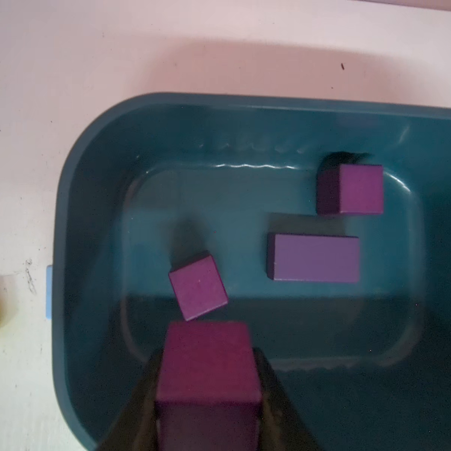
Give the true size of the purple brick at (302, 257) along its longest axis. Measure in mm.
61
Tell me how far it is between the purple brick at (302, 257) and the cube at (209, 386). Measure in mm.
114
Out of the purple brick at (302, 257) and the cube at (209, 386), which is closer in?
cube
